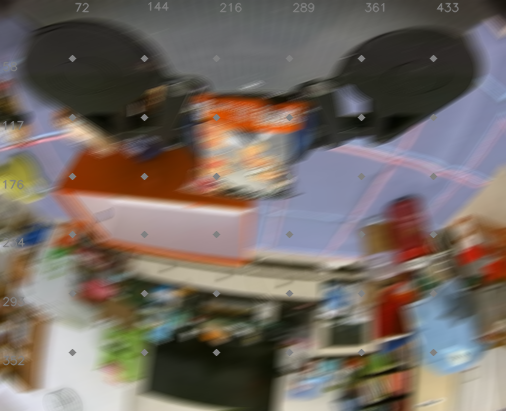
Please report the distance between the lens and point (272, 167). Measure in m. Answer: 0.13 metres
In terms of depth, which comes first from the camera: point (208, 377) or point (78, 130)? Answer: point (78, 130)
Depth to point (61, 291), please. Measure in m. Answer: 1.39 metres
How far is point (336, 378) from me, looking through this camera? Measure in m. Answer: 1.49 metres
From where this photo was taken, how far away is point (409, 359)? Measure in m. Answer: 1.45 metres
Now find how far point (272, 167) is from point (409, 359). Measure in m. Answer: 2.40 metres
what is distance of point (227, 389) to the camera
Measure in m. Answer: 1.38 metres
